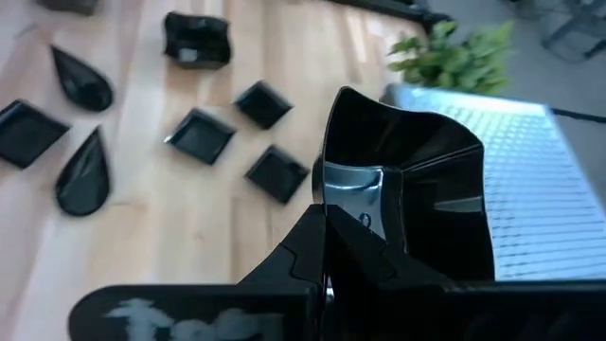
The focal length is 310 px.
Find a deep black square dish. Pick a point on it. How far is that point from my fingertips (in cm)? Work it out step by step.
Where the fingertips would meet: pixel (331, 222), depth: about 10.9 cm
Deep black square dish: pixel (201, 137), depth: about 37.7 cm
Forward = object depth - fingertip depth = 37.7 - 10.9 = 26.8 cm
Right of the fingertips: about -13.2 cm
Down from the fingertips: about -5.7 cm
Total distance = sqrt(forward^2 + right^2 + down^2) = sqrt(26.8^2 + (-13.2)^2 + (-5.7)^2) = 30.4 cm
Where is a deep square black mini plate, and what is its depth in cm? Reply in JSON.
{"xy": [30, 131], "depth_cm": 32.2}
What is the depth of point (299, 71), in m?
0.490
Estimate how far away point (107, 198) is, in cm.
32.3
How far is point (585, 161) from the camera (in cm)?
205.7
